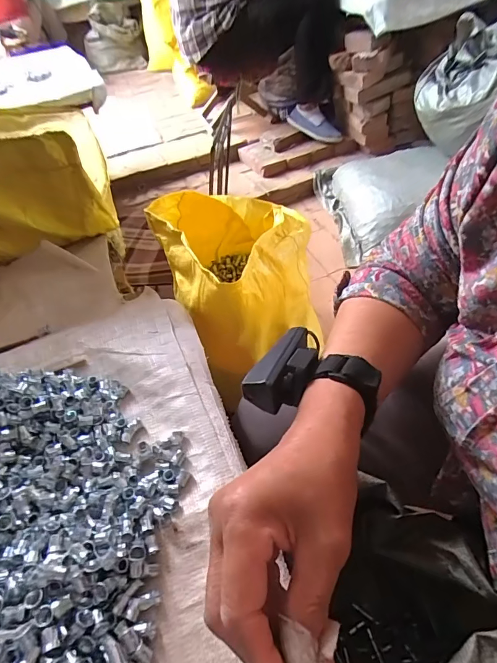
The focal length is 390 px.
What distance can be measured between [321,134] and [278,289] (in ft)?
4.551

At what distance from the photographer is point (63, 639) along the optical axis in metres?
0.250

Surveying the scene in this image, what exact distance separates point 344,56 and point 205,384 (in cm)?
151.6

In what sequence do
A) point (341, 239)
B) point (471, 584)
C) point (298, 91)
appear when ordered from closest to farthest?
1. point (471, 584)
2. point (341, 239)
3. point (298, 91)

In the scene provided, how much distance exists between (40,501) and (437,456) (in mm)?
363

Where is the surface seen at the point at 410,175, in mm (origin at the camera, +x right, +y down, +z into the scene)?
(544, -523, 1305)

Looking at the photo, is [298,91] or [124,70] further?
[124,70]

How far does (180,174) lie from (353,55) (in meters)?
0.777

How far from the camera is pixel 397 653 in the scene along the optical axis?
1.628 feet

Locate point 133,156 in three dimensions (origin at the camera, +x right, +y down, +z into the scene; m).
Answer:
(-0.474, -0.718, 1.594)

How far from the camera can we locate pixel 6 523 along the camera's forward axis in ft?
1.019

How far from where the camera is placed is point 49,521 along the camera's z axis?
308mm

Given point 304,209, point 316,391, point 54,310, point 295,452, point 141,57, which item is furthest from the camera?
point 141,57

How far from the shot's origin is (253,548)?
17.8 cm

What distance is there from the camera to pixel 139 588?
27.9 cm

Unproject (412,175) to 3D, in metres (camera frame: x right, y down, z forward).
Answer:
(0.552, -0.523, 1.303)

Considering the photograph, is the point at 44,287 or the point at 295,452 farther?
the point at 44,287

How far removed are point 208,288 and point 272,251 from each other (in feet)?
0.313

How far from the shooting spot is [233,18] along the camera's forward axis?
1.451m

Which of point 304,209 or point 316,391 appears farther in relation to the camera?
point 304,209

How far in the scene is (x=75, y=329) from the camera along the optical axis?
46.4 centimetres

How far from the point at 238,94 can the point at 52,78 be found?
1047 millimetres

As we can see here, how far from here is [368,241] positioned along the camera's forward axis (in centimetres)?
125.6
